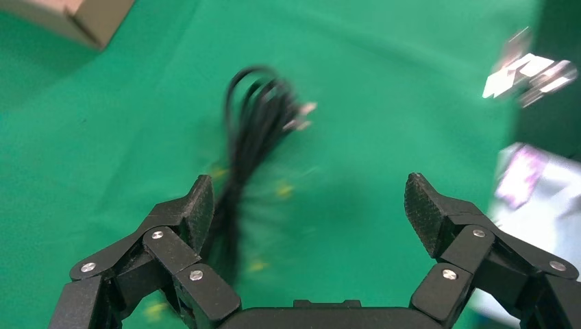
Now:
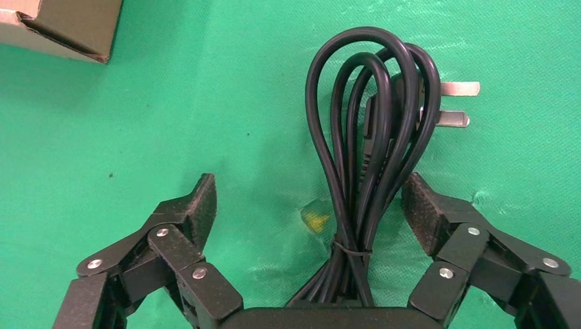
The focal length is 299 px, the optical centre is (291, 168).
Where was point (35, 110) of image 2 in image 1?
[33, 72]
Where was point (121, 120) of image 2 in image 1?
[103, 90]
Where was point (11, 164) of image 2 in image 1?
out of view
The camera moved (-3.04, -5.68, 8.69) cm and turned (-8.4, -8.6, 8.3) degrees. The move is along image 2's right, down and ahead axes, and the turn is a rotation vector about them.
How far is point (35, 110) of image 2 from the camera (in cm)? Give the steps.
Match in image 1: (33, 72)
Lens distortion: small
Without the rotation = (33, 72) rotated by (8.4, 8.6, -8.3) degrees = (80, 69)
Shift in x = 80 − 35 = 45 px
Pixels from centre = 80 − 291 = -211 px
Depth = (focal length × move right − pixels from centre × move ahead) / shift = (299 × (-3.04) − (-211) × 8.69) / 45 = (-908.96 − (-1833.59)) / 45 = 924.63 / 45 = 20.5 cm
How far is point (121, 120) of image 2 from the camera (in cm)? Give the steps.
Match in image 1: (103, 90)
Lens distortion: small
Without the rotation = (103, 90) rotated by (8.4, 8.6, -8.3) degrees = (143, 74)
Shift in y = 74 − 120 = -46 px
Pixels from centre = 74 − 168 = -94 px
Depth = (focal length × move down − pixels from centre × move ahead) / shift = (299 × (-5.68) − (-94) × 8.69) / (-46) = (-1698.32 − (-816.86)) / (-46) = -881.46 / (-46) = 19.2 cm
